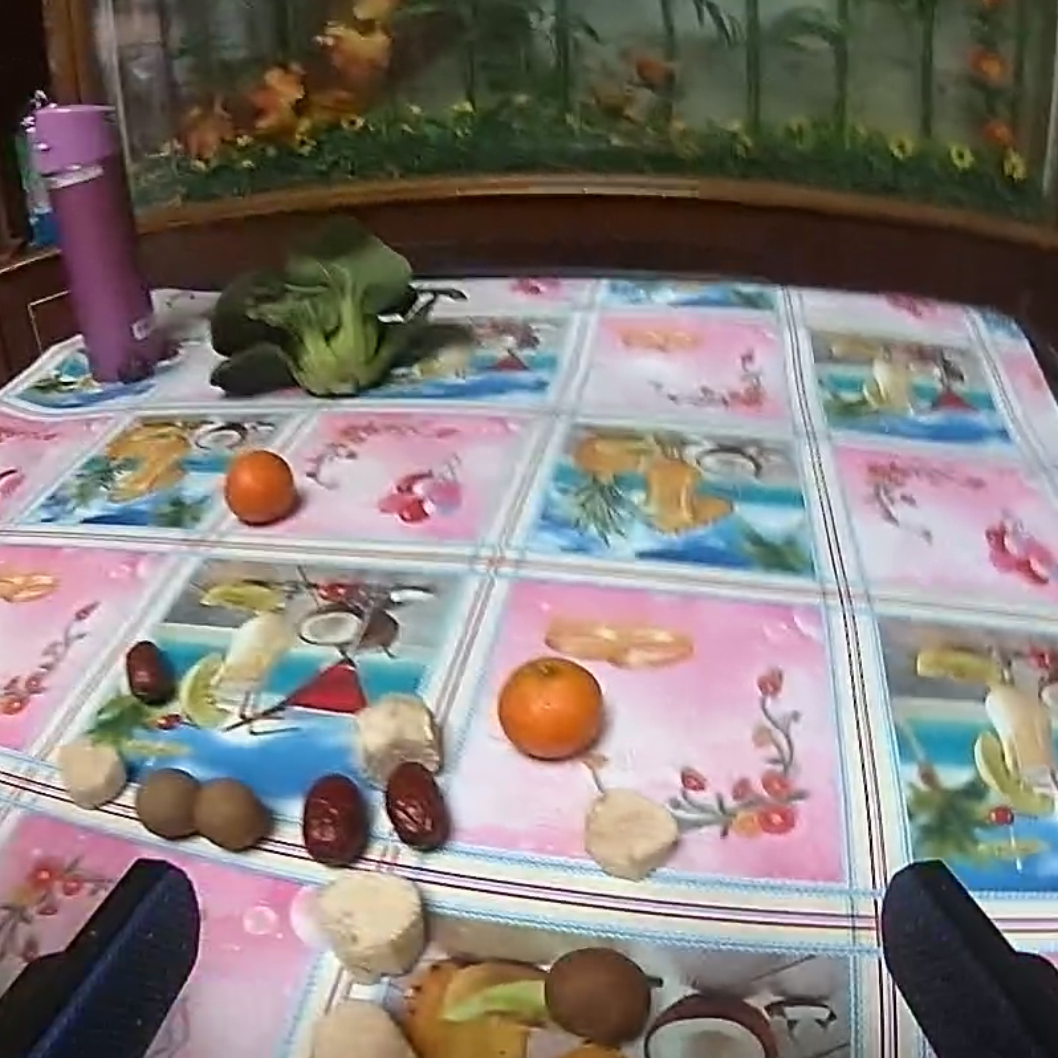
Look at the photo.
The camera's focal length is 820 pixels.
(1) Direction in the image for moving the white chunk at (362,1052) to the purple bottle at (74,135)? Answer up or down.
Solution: up
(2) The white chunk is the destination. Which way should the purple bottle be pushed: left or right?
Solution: right
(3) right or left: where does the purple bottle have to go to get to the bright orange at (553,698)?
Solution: right
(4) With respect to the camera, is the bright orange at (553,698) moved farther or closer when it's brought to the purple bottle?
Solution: farther
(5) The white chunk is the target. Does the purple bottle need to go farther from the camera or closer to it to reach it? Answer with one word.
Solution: closer
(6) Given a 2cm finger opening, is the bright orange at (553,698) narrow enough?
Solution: No.
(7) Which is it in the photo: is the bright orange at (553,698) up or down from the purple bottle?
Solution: down
